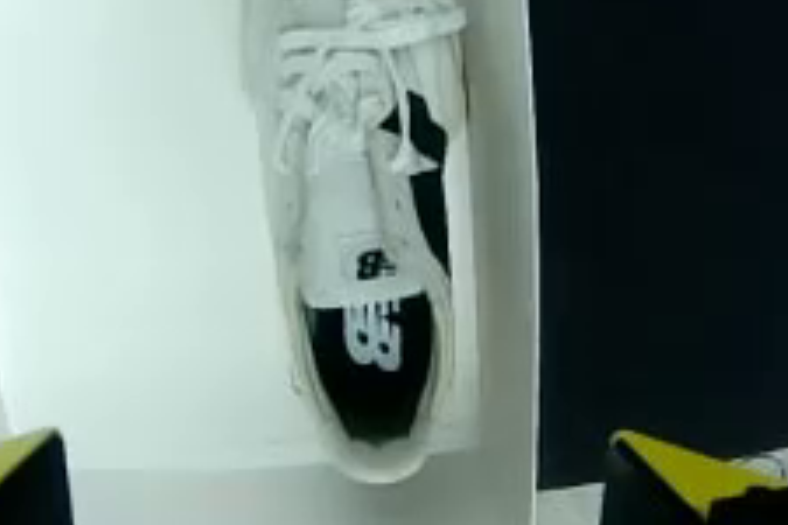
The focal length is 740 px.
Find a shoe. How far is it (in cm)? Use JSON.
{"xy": [348, 29], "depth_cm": 32.0}
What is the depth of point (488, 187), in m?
0.345
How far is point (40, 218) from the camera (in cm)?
40.8
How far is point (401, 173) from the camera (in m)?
0.324
